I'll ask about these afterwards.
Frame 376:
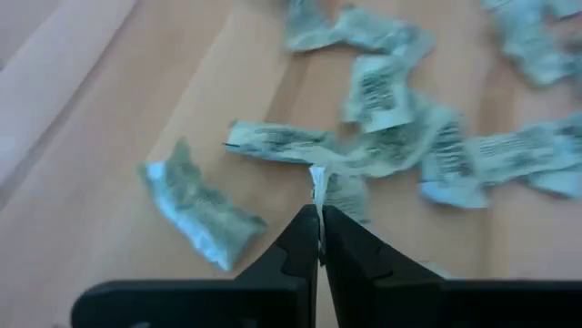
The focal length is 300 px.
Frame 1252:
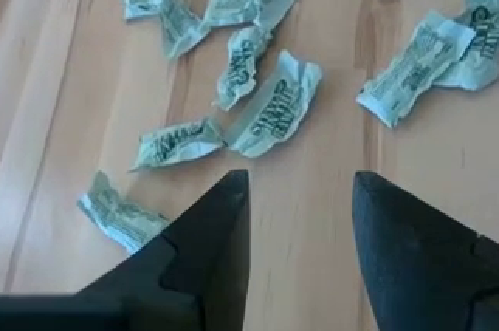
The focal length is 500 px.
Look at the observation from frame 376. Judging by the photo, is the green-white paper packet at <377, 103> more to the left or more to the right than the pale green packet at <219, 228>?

right

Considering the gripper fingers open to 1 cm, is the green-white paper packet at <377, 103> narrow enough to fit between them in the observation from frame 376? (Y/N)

N

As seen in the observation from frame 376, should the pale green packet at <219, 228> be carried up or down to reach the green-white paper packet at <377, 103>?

up

